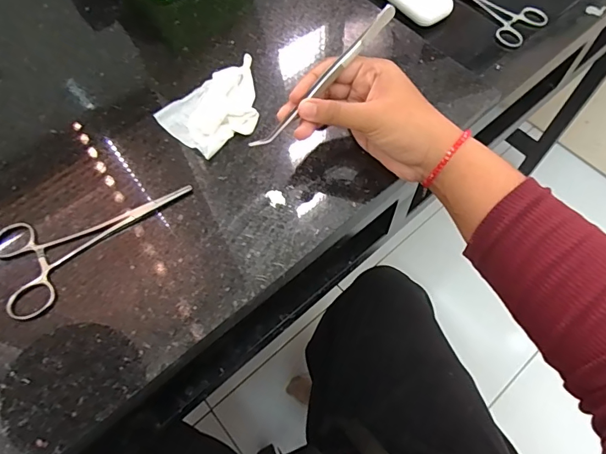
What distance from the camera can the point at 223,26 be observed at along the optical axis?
1.422 ft

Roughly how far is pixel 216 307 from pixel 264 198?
0.09 m

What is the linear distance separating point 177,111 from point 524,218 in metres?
0.29

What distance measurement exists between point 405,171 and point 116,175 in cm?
23.5

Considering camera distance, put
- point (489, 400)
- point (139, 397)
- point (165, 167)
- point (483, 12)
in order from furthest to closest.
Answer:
point (489, 400), point (483, 12), point (165, 167), point (139, 397)

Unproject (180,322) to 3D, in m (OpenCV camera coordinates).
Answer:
(-0.084, 0.065, 0.309)

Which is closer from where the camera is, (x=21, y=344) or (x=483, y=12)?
(x=21, y=344)

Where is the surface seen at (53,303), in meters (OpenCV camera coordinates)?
(-0.176, 0.053, 0.317)

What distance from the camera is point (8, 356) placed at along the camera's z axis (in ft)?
0.99

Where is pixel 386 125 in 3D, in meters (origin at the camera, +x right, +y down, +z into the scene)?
(0.059, -0.072, 0.303)

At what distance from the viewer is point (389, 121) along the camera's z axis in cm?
30.2

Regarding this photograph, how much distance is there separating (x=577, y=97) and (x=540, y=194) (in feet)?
2.41

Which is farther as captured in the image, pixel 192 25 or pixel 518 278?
pixel 192 25

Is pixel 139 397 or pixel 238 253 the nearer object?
pixel 139 397

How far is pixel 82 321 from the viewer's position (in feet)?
1.02

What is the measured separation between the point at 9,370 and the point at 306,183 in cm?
23.9

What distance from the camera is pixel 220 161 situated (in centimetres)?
36.7

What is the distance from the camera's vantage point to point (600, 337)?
250 millimetres

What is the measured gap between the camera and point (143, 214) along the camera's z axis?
1.133 ft

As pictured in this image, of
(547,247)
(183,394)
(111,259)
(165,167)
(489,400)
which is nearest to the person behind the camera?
(547,247)

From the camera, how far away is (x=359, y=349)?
58.3cm

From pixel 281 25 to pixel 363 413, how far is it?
43.0cm

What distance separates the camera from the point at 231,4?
1.464 ft
